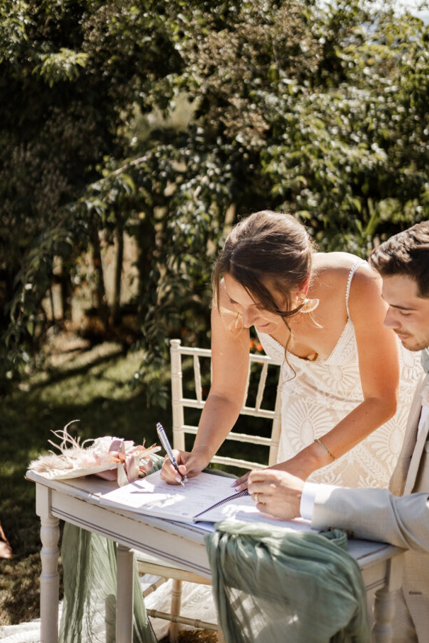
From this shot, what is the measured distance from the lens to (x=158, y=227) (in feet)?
19.2

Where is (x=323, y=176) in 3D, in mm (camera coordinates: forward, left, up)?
(4085, -616, 815)

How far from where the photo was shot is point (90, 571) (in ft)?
7.45

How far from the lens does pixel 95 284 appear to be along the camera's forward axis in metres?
6.74

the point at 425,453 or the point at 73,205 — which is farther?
the point at 73,205

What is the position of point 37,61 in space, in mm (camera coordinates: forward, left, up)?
(4540, 1108, 1622)

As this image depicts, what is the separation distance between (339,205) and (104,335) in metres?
3.23

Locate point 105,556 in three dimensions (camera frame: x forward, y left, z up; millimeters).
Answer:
(2291, 342, -734)

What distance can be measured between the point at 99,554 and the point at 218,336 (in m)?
0.78

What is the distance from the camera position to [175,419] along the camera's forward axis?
2868 mm

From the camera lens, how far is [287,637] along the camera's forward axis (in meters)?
1.46

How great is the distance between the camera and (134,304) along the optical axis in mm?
6760

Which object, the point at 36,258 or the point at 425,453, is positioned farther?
the point at 36,258

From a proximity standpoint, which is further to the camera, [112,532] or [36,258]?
[36,258]

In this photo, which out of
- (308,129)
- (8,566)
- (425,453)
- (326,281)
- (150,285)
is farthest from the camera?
(150,285)

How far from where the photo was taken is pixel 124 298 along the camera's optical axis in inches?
274

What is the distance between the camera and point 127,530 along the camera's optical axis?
70.6 inches

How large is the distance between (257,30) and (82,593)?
3457 mm

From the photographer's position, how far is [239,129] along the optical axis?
4471mm

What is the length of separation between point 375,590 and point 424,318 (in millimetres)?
629

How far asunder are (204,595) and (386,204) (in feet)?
8.82

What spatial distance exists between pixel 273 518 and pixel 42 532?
0.73 metres

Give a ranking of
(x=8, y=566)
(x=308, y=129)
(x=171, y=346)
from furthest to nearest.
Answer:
(x=308, y=129)
(x=8, y=566)
(x=171, y=346)
